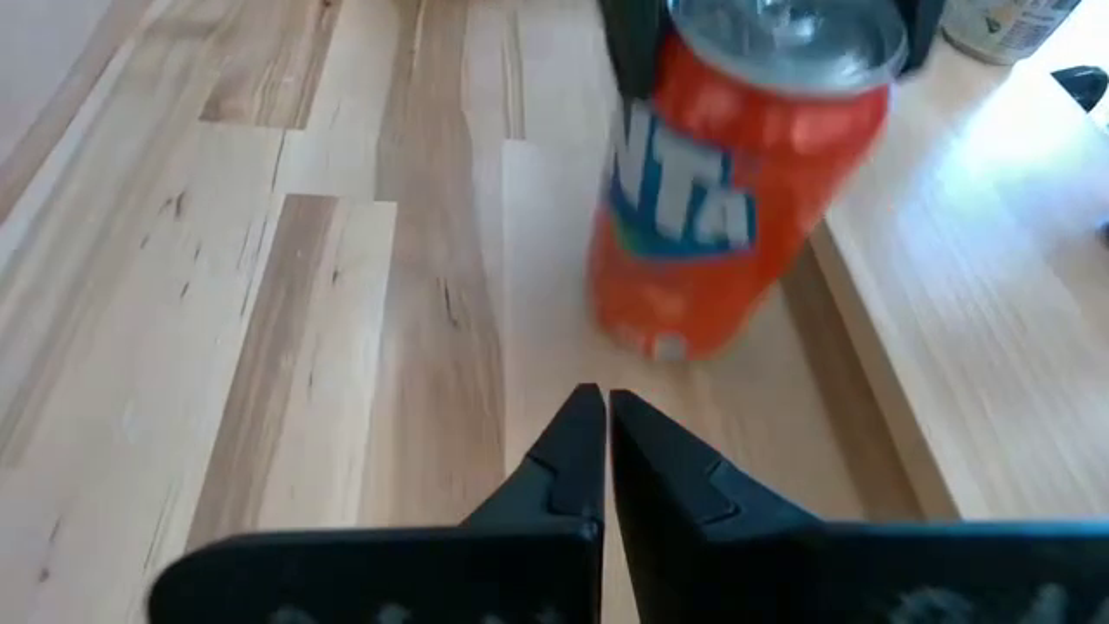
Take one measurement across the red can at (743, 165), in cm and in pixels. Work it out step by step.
Real size ≈ 5.6 cm
Endpoints: (623, 104), (825, 207)
Size in the image = √((825 - 623)² + (207 - 104)²) = 227 px
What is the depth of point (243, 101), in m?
0.253
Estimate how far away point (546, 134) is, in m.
0.278
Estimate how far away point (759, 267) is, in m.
0.158
